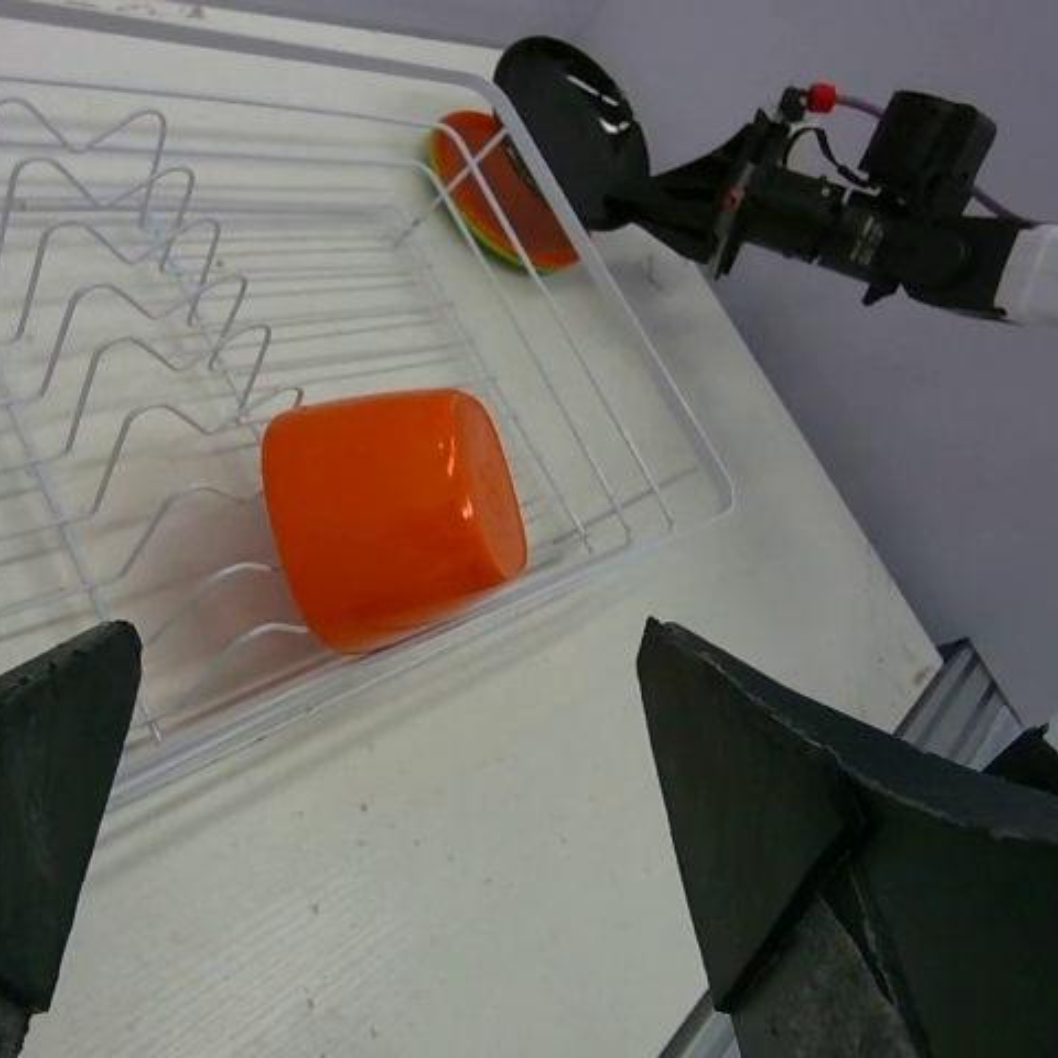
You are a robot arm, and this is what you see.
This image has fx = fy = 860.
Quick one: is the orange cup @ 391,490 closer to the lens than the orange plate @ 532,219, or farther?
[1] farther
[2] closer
2
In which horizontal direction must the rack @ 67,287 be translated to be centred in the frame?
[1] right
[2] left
1
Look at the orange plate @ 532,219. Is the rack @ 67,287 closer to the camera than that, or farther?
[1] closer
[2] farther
1
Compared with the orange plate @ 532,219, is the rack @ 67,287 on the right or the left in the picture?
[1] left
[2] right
1
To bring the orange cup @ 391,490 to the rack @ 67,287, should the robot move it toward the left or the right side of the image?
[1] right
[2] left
2
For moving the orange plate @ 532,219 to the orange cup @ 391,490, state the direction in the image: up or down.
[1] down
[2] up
1
